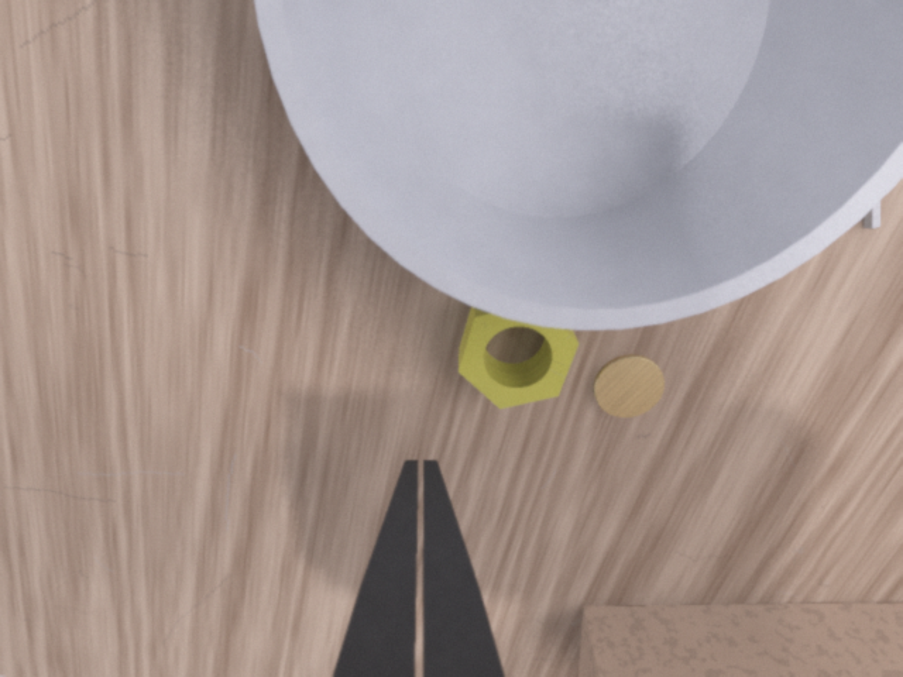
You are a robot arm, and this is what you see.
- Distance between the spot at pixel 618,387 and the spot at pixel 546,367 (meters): 0.026 meters
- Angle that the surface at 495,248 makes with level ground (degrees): 83°
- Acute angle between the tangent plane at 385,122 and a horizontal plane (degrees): 79°
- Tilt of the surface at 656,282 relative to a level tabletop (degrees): 87°
